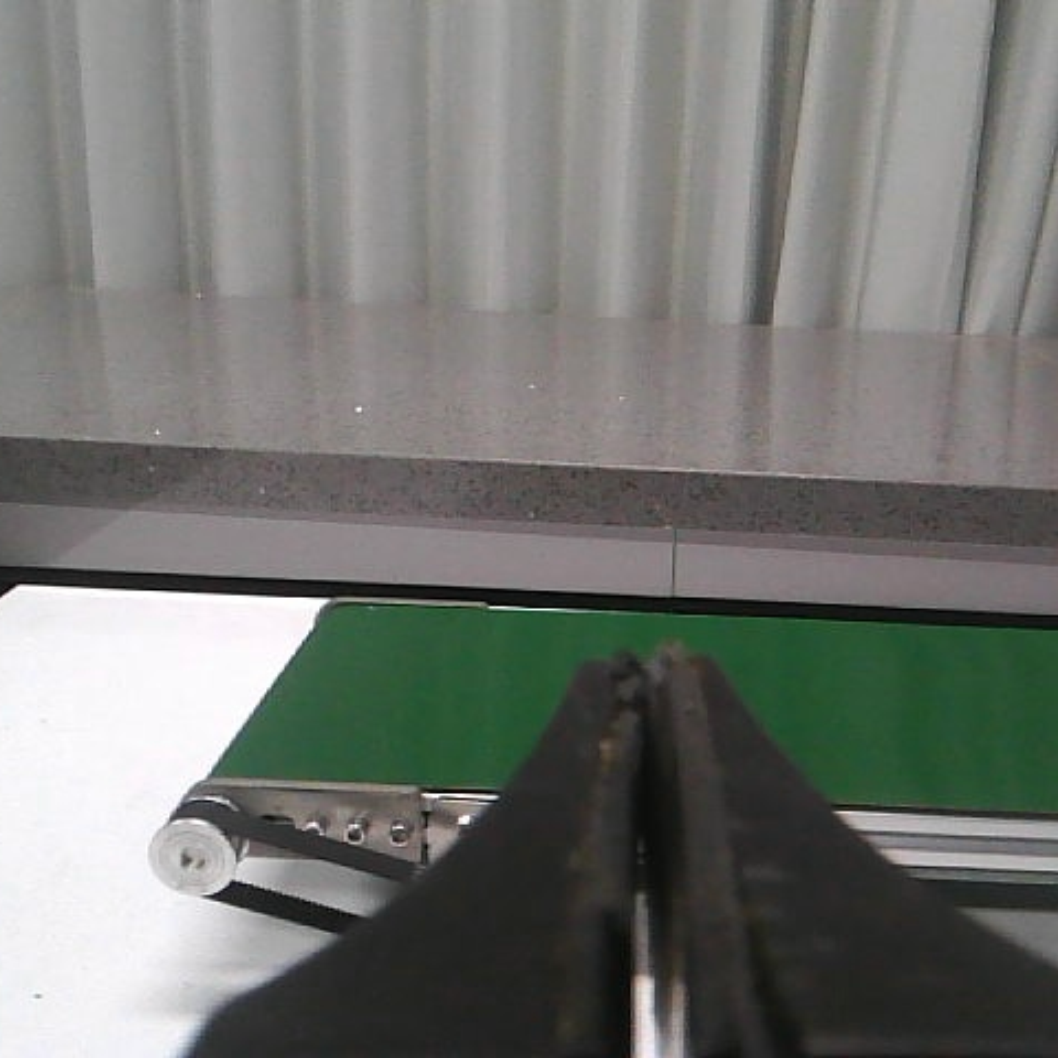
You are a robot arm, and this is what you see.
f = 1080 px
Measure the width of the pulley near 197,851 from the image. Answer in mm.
28 mm, roughly.
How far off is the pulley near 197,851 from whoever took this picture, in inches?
The camera is 13.6 in from the pulley near 197,851.
